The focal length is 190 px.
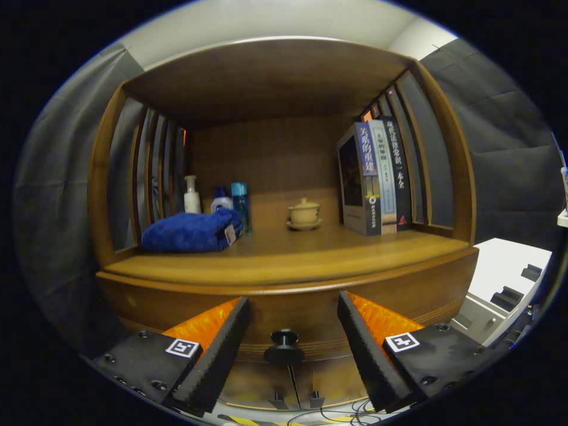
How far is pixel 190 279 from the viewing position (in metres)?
0.18

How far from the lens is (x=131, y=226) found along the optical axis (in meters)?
0.28

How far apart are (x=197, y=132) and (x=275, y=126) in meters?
0.25

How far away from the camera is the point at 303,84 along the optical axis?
34.3cm

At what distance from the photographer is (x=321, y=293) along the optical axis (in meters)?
0.15

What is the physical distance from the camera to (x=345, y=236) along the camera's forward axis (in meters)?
0.34

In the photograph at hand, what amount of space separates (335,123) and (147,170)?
53.6 cm

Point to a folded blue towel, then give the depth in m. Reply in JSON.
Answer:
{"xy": [191, 231], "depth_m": 0.293}

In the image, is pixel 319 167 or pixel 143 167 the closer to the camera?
pixel 143 167

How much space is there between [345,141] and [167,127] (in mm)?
457

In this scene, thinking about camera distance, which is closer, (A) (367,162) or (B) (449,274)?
(B) (449,274)

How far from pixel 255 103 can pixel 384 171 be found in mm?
368

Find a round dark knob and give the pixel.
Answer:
(284, 346)

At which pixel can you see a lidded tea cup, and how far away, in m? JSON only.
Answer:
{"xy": [303, 213], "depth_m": 0.446}

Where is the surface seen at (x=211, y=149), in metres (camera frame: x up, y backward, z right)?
(0.226, -0.539, -0.224)

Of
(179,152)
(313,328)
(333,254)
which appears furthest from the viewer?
(179,152)

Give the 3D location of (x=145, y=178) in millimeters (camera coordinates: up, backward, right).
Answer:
(87, -326, -292)

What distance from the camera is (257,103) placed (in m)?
0.42

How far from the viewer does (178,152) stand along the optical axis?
1.542 ft

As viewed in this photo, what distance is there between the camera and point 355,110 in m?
0.47
